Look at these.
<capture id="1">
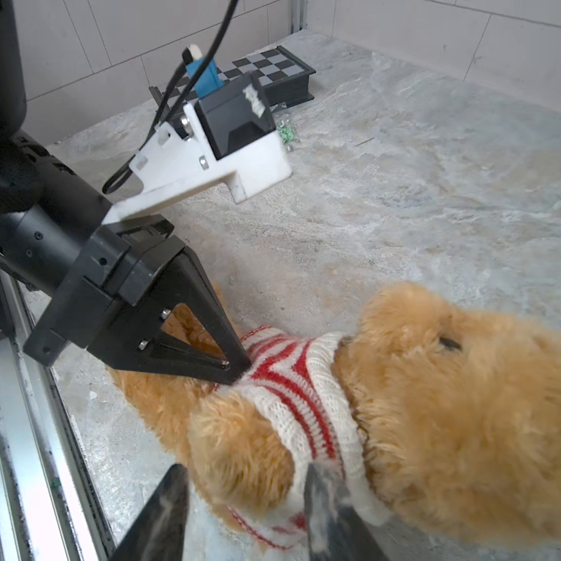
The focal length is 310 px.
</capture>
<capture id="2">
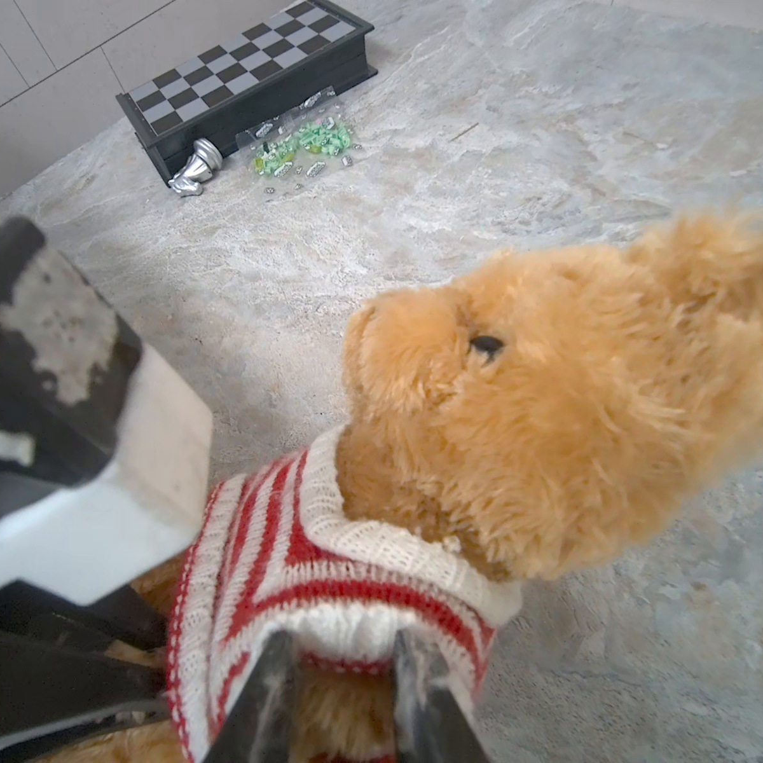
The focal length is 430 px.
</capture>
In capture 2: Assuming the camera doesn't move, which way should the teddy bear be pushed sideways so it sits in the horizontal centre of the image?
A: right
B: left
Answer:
B
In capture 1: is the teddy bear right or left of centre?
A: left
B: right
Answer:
B
